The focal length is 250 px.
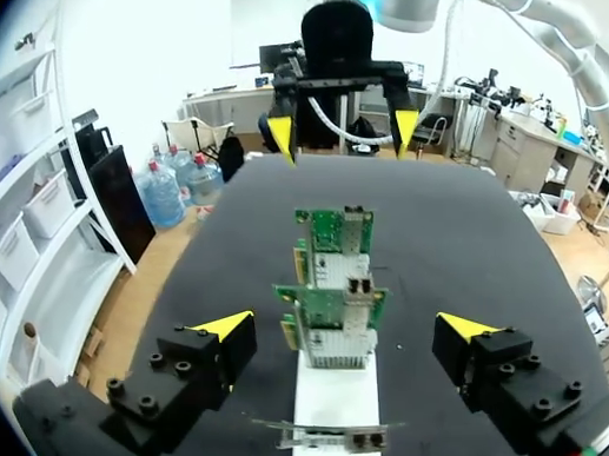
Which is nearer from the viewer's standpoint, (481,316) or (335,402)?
(335,402)

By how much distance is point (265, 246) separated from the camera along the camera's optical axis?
0.390 metres

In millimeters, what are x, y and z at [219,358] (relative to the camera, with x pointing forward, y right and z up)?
(73, -31, -44)

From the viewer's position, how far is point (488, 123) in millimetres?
1586

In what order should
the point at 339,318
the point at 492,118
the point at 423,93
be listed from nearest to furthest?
the point at 339,318 < the point at 492,118 < the point at 423,93

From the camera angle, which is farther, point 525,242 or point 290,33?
point 290,33

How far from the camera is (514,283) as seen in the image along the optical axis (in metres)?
0.277

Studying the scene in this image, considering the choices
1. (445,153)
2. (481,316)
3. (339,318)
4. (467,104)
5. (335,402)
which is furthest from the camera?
(445,153)

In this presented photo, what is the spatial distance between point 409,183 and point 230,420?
1.765ft

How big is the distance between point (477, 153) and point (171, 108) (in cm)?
307.5

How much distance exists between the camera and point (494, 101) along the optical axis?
1399mm

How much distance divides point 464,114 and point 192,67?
3.045m

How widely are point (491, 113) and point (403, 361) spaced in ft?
7.394

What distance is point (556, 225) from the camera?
4.004 ft

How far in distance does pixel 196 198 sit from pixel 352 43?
59.97 inches

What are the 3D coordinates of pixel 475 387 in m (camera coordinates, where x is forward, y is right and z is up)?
(0.054, 0.053, -0.054)

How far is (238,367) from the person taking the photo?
86 mm

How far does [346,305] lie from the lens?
0.453ft

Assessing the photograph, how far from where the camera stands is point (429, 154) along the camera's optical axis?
242.5 centimetres

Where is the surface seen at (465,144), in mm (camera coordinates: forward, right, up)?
(2024, 1609, 866)

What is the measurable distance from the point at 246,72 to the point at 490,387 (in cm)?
303.7

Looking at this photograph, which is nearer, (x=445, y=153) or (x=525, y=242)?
(x=525, y=242)

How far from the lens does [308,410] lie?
0.642 feet
